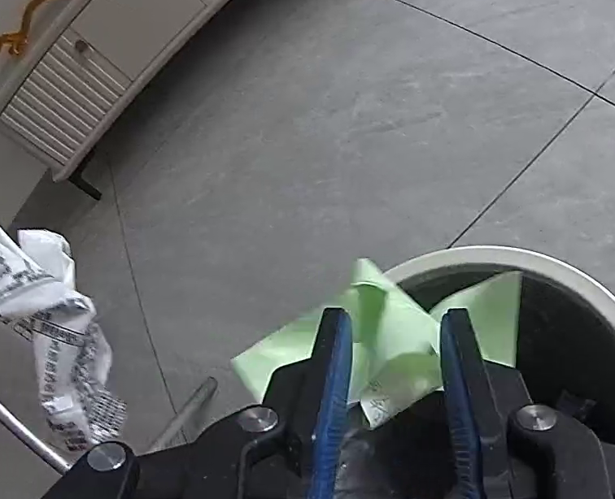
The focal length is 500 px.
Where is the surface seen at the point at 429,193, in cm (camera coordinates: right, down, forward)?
(16.5, -7.5, 66.7)

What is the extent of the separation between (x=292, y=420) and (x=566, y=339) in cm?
26.5

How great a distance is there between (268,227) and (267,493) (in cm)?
76.5

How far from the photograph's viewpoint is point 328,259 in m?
0.726

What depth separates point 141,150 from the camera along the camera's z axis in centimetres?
125.6

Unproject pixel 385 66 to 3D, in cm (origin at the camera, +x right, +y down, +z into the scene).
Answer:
(13.2, -32.3, 83.7)

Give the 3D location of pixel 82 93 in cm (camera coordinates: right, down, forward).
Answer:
(-56.7, -36.3, 110.6)

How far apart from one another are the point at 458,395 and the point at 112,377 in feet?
3.153

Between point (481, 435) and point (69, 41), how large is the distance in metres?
1.221

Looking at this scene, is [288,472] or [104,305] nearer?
[288,472]

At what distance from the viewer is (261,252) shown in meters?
0.814

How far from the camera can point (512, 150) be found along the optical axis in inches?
24.21

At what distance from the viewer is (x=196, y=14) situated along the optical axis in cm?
111.5

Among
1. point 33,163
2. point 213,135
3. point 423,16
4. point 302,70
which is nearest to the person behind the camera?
point 423,16

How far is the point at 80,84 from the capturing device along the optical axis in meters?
1.090

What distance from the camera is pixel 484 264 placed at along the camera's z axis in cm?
29.7

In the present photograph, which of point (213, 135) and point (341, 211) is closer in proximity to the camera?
point (341, 211)

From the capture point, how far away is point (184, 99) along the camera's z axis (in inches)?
48.49

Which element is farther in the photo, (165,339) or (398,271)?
(165,339)

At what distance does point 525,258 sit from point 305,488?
0.808ft

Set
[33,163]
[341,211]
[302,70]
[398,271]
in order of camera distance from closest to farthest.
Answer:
[398,271]
[341,211]
[302,70]
[33,163]

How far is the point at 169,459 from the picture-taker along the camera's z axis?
80 mm

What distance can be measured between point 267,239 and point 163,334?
26.8 centimetres
